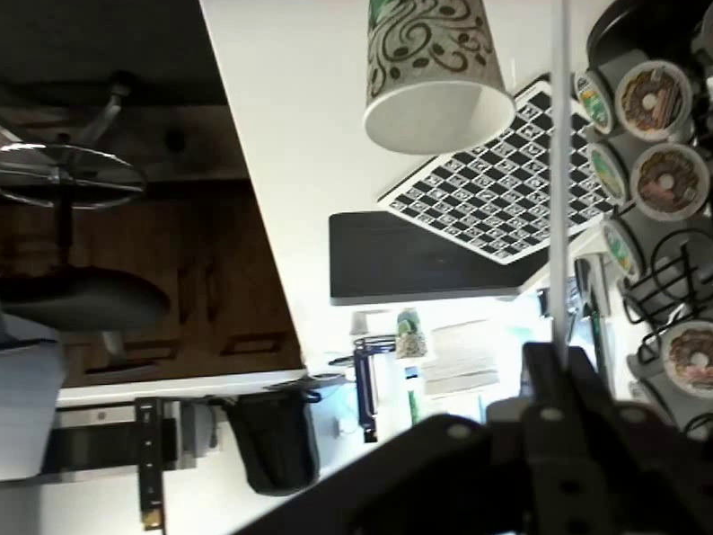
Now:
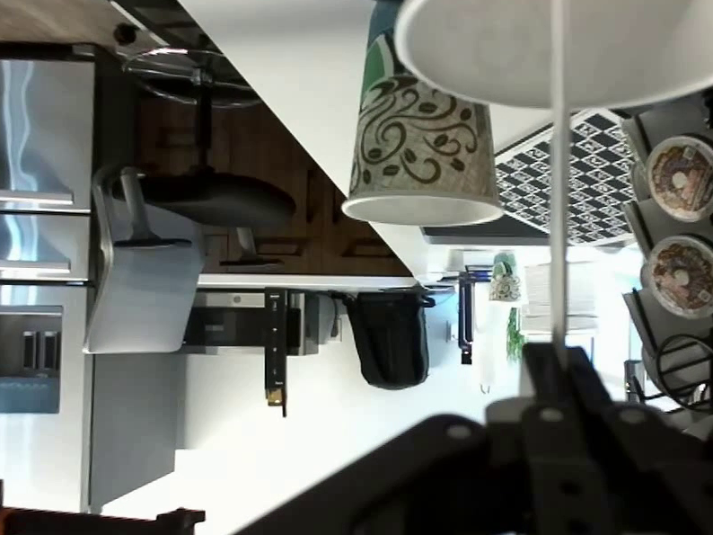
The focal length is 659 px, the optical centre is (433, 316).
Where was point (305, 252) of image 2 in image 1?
[180, 354]
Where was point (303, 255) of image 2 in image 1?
[177, 358]
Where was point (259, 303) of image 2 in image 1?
[129, 417]
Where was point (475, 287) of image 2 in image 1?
[374, 358]
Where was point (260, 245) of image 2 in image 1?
[130, 351]
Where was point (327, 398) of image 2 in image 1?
[208, 517]
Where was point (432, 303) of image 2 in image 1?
[318, 398]
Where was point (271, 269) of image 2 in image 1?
[143, 373]
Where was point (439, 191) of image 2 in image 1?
[469, 77]
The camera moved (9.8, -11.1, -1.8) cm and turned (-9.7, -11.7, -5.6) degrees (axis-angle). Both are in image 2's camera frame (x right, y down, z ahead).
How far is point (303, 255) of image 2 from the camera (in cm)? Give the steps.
In image 1: (177, 358)
Lens distortion: small
With the camera's turn undone = (177, 358) rotated by (9.7, 11.7, 5.6) degrees = (324, 229)
Parallax in y = 229 − 255 = -26 px
Pixels from centre = 229 − 316 = -87 px
Depth = (focal length × move down − pixels from centre × move ahead) ÷ parallax = (659 × (-11.1) − (-87) × (-1.8)) ÷ (-26) = (-7314.9 − 156.6) ÷ (-26) = -7471.5 ÷ (-26) = 287.4 cm
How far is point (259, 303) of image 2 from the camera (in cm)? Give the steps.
In image 1: (129, 417)
Lens distortion: small
With the camera's turn undone = (129, 417) rotated by (9.7, 11.7, 5.6) degrees = (279, 280)
Parallax in y = 280 − 303 = -23 px
Pixels from centre = 280 − 316 = -36 px
Depth = (focal length × move down − pixels from centre × move ahead) ÷ parallax = (659 × (-11.1) − (-36) × (-1.8)) ÷ (-23) = (-7314.9 − 64.8) ÷ (-23) = -7379.7 ÷ (-23) = 320.9 cm
